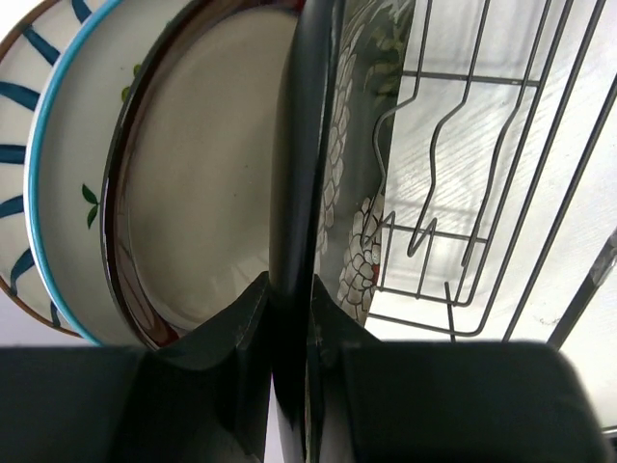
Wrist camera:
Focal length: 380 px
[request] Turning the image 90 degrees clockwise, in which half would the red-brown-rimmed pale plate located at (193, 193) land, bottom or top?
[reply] top
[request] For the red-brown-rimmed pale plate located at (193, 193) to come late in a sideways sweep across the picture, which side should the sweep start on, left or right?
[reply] right
